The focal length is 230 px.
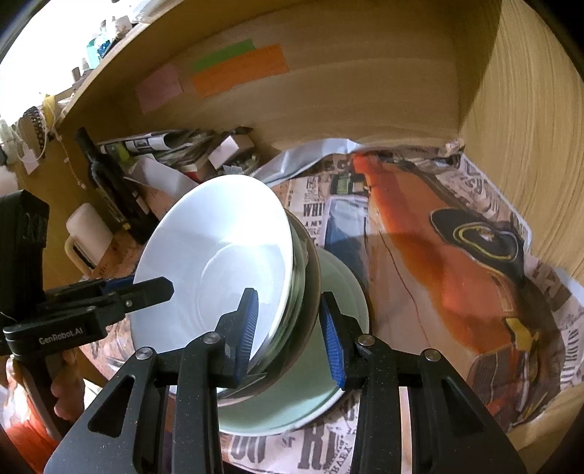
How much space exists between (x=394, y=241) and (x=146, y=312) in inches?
10.25

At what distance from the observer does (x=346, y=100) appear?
0.340 m

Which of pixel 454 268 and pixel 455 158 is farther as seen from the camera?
pixel 455 158

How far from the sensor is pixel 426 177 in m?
0.318

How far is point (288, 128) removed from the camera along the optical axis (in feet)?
1.338

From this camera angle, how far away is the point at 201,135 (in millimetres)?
413

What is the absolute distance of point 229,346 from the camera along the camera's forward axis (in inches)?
2.98

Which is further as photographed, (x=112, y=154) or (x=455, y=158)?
(x=112, y=154)

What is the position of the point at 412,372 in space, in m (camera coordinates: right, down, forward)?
(0.046, 0.046, 0.061)

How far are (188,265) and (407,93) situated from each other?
1.407 ft

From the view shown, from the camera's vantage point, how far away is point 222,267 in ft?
0.576

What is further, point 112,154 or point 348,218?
point 112,154

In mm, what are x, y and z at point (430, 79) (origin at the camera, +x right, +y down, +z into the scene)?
(256, -286, 252)

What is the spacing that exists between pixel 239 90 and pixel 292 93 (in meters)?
0.107

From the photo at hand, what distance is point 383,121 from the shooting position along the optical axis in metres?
0.348

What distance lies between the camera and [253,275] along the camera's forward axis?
0.521 ft

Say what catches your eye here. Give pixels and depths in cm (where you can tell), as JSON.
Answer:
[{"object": "newspaper-lined wooden shelf floor", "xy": [456, 255], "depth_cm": 19.5}, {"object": "pale green ceramic bowl", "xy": [325, 373]}]

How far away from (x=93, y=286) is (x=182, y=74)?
45.0 centimetres
